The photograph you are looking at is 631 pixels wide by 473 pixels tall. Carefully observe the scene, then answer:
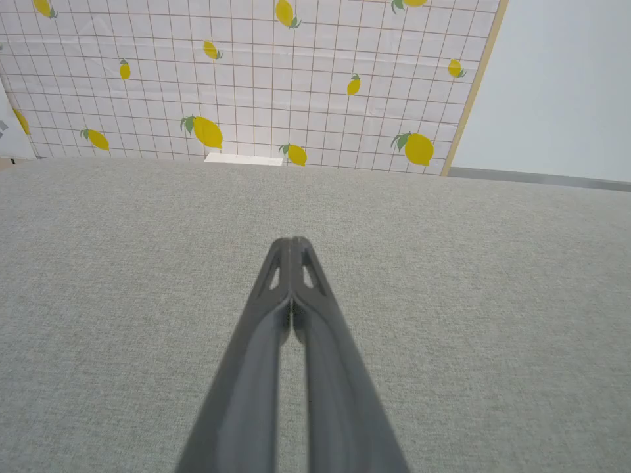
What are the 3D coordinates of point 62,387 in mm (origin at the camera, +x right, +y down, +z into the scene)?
(-139, 84, 164)

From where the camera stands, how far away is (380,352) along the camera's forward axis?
0.666 ft

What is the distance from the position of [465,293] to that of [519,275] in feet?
0.19

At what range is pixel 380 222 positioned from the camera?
1.023 ft

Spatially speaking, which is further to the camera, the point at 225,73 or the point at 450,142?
the point at 450,142

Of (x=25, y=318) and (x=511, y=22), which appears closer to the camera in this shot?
(x=25, y=318)

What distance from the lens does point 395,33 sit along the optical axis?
27.20 inches

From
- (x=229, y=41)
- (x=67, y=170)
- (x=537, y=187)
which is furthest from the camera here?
(x=229, y=41)

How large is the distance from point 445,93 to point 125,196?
727mm

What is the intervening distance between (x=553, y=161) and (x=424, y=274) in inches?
41.29

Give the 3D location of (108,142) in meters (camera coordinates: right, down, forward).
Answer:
(-0.569, -0.259, 0.825)

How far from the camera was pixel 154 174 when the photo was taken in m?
0.35

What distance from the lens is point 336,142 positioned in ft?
2.75

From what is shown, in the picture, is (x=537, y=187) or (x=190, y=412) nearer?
(x=190, y=412)

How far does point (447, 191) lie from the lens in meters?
0.38

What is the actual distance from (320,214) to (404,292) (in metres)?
0.11

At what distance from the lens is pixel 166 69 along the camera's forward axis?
0.72 metres

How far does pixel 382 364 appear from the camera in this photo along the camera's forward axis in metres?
0.20

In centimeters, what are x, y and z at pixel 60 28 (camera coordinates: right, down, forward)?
(-58.1, -47.8, 65.0)

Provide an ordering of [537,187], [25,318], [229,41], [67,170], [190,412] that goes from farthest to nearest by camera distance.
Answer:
[229,41], [537,187], [67,170], [25,318], [190,412]

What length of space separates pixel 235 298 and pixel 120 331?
7.4cm

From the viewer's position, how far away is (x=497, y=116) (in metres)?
0.96

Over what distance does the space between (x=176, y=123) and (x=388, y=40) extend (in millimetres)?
542
